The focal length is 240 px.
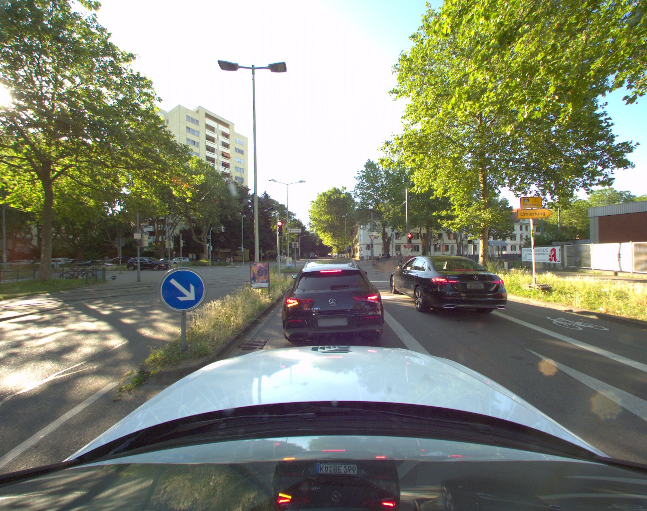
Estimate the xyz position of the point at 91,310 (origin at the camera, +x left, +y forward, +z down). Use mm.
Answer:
(7531, 7724, 1760)

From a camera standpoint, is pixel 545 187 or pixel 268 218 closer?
pixel 545 187

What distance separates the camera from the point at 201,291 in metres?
3.71

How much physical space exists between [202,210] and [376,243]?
124ft

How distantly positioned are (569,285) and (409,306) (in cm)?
689

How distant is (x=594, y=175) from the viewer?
13.6 m

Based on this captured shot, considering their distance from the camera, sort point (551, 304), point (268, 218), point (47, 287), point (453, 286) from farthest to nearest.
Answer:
point (268, 218), point (47, 287), point (551, 304), point (453, 286)

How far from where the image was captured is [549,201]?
15.1 metres

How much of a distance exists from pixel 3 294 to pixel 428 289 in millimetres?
18431

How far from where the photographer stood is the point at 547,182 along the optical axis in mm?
15660

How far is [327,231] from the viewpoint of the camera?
212 feet

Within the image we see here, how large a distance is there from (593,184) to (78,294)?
27705 millimetres

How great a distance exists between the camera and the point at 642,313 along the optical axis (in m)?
5.30

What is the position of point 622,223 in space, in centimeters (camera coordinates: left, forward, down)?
(-2317, 1904, -240)

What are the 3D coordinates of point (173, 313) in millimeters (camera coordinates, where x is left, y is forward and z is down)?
(4450, 6974, 1677)

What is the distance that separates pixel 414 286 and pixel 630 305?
4.95 m

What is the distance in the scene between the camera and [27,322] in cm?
633

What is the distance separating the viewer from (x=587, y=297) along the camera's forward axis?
23.1 feet

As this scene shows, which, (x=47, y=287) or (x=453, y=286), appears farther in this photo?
(x=47, y=287)

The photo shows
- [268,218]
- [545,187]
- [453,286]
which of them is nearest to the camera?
[453,286]

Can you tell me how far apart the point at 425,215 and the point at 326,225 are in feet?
141

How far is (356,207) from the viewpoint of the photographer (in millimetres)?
47624

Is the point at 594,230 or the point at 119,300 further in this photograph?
the point at 594,230
